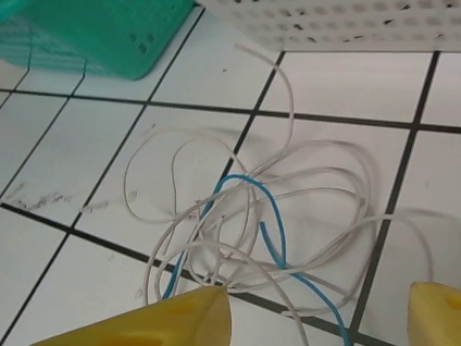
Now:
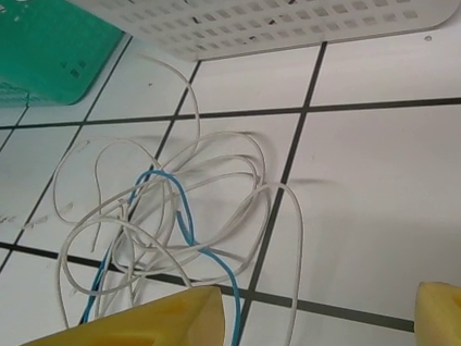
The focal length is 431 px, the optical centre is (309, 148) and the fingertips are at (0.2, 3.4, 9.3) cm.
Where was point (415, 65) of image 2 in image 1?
out of view
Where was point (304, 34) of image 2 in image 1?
[422, 40]
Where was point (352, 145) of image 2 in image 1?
out of view
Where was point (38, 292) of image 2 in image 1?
[99, 286]
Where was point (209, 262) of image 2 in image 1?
[302, 287]
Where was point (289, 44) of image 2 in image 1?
[396, 47]
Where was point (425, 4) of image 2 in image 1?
out of view
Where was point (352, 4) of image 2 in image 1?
out of view
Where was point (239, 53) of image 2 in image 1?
[333, 50]
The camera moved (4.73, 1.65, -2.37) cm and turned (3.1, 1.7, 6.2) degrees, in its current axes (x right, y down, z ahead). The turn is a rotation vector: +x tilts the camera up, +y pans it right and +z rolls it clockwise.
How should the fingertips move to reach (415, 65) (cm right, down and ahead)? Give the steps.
Match in image 1: out of view, so can't triangulate
Estimated depth ~ 21.8 cm
Right of the camera = (x - centre x) * depth / focal length = (415 - 309) * 21.8 / 431 = 5.4 cm
Down from the camera = (y - centre y) * depth / focal length = (65 - 148) * 21.8 / 431 = -4.2 cm
From the fingertips = (right, down, depth) - fingertips = (5.4, -4.2, 21.8) - (0.2, 3.4, 9.3) = (5.2, -7.6, 12.5) cm
If I closed now, would that point be between the fingertips? no
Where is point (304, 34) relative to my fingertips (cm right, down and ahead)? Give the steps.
Match in image 1: (422, 40)
Lens distortion: small
Corrected for the turn = (422, 40) rotated by (-3.1, -1.7, -6.2) degrees = (396, 54)
Parallax in x = 396 - 304 = 92 px
Pixels from centre = 396 - 309 = 87 px
Depth = (focal length * move right - pixels from centre * move ahead) / parallax = (431 * 4.73 - 87 * (-2.37)) / 92 = (2038.63 - (-206.19)) / 92 = 2244.82 / 92 = 24.4 cm
Right of the camera = (x - centre x) * depth / focal length = (304 - 309) * 24.4 / 431 = -0.3 cm
Down from the camera = (y - centre y) * depth / focal length = (34 - 148) * 24.4 / 431 = -6.5 cm
From the fingertips = (right, down, depth) - fingertips = (-0.3, -6.5, 24.4) - (0.2, 3.4, 9.3) = (-0.5, -9.9, 15.1) cm
If I closed now, would that point be between the fingertips? no
